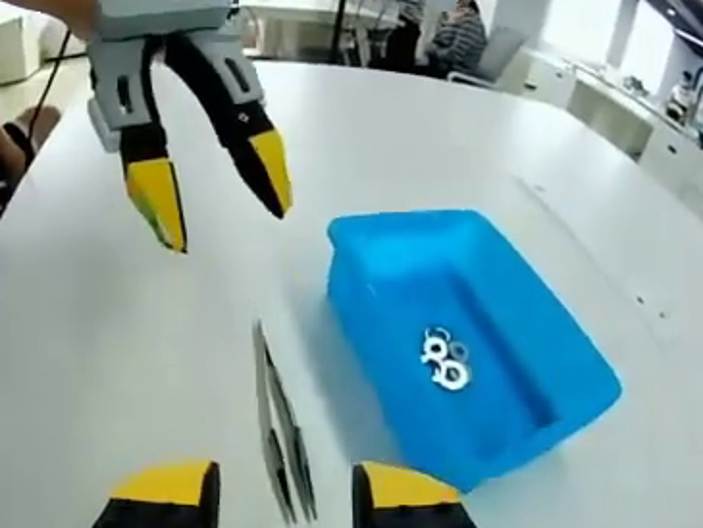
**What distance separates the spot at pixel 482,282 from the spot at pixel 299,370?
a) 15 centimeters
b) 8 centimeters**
a)

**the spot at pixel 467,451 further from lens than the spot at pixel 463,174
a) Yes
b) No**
b)

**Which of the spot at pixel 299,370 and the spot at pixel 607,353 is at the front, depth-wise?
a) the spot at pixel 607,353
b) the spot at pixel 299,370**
b)

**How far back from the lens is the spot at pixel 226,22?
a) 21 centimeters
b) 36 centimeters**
a)

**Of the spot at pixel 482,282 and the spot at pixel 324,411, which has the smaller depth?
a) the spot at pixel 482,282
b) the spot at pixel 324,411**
b)

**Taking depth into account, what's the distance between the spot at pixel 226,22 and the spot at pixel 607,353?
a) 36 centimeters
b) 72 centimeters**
a)

